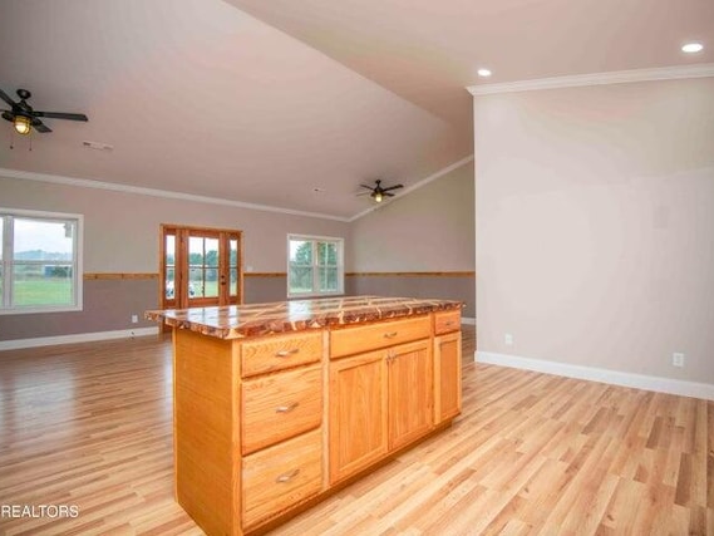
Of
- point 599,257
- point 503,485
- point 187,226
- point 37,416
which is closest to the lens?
point 503,485

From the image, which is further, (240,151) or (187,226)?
(187,226)

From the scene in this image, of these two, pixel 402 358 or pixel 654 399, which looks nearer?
pixel 402 358

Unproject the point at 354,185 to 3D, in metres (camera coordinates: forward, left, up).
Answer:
(8.04, 0.04, 1.68)

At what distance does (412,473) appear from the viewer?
6.91 ft

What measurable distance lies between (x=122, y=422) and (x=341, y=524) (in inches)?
80.2

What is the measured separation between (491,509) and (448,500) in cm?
19

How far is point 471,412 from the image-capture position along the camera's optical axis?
3019 millimetres

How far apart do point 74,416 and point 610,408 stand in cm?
414

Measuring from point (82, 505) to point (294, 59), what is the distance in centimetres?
414

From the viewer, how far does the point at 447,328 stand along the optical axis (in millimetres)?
2578

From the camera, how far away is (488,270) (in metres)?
4.53

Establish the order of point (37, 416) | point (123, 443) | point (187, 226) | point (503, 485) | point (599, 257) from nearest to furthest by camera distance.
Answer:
1. point (503, 485)
2. point (123, 443)
3. point (37, 416)
4. point (599, 257)
5. point (187, 226)

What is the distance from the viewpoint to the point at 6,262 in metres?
5.56

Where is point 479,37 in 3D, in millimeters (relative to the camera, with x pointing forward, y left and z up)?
(3336, -1046, 1959)

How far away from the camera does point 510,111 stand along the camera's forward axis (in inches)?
172

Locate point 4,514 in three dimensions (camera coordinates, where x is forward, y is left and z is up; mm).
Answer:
(1835, 1595, -1113)

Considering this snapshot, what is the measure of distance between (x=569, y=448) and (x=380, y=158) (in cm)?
572

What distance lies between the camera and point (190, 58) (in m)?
4.01

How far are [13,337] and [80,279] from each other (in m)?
1.09

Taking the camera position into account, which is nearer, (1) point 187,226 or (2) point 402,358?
(2) point 402,358

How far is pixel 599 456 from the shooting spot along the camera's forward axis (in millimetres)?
2292

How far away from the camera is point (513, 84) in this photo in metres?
4.22
